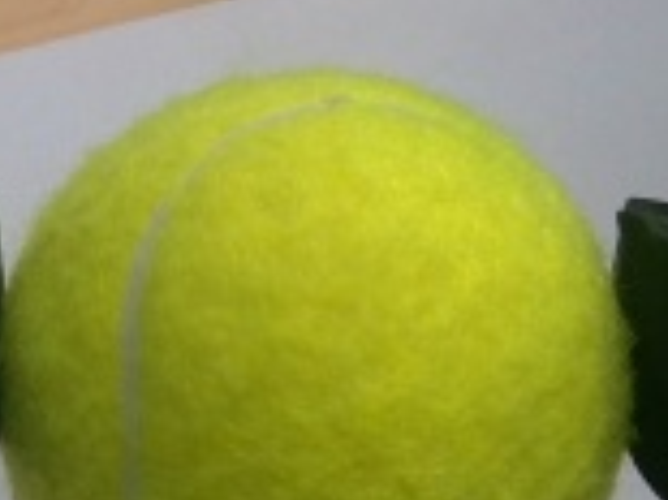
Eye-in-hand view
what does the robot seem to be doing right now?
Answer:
it looks like the gripper is grasping a tennis ball, or is about to.
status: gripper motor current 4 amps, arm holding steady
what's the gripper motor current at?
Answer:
the gripper motor current is 4 amps.
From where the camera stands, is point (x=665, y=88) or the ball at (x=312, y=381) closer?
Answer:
ball at (x=312, y=381)
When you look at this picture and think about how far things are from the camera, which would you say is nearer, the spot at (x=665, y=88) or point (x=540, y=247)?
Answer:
point (x=540, y=247)
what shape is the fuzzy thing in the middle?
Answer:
it's round, like a sphere.
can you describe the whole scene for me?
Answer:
a bright yellow-green tennis ball with a pale curved seam fills most of the view, with dark gripper fingers at the left and right edges. behind it is a plain pale grey or white surface, and a bit of light brown, wood-like surface shows in the top left corner.
